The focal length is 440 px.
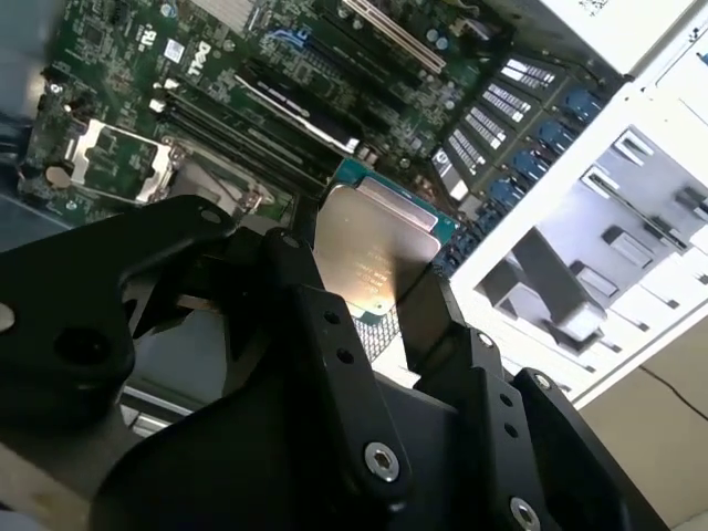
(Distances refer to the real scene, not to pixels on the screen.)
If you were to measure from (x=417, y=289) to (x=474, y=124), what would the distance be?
8.50 inches

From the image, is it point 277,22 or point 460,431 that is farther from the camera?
point 277,22

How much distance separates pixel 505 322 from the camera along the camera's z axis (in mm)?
498

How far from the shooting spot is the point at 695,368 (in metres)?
1.665

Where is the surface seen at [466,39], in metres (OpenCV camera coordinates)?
(0.081, -0.162, 0.312)

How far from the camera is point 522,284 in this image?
0.418 m

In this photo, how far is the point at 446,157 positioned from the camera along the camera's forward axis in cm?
34.1

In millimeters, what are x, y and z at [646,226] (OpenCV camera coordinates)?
(287, -38, 423)

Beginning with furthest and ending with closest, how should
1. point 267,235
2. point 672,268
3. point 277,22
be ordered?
point 672,268 > point 277,22 > point 267,235

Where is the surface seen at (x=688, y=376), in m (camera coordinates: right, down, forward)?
(1.307, 0.437, 1.687)

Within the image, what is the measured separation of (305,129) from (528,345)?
380mm

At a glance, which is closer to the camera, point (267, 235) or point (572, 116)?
point (267, 235)

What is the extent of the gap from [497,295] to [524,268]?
0.163ft

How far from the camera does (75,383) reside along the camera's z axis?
0.188 ft

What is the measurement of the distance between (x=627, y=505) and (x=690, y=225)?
452 mm

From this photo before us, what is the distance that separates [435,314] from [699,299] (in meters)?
0.506

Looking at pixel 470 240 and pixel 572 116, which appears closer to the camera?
pixel 572 116

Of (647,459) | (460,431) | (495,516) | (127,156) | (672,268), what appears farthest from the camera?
(647,459)

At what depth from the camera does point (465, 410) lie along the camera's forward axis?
0.091 m

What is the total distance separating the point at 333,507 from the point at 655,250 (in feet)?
1.619

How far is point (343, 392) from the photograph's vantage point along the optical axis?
7.0 cm

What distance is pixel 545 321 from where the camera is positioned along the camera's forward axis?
48.7 cm

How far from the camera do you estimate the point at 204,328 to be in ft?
1.316
